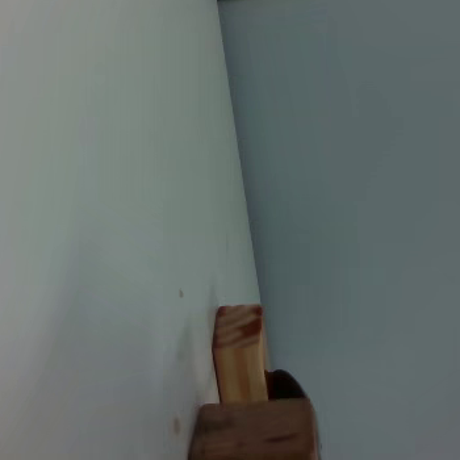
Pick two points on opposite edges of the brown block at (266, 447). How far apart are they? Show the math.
Real size: about 3.1 cm
Opposite edges: (191, 447), (316, 447)
Apparent size = 316 - 191 = 125 px
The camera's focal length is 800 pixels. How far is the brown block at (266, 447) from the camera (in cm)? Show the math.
Distance from the camera = focal length * real size / apparent size = 800 * 3.1 / 125 = 19.8 cm
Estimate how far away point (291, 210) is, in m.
0.503
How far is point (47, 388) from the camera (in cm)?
10.7
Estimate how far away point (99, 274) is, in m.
0.139
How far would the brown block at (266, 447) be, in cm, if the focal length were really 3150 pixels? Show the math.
Distance from the camera = focal length * real size / apparent size = 3150 * 3.1 / 125 = 78.1 cm
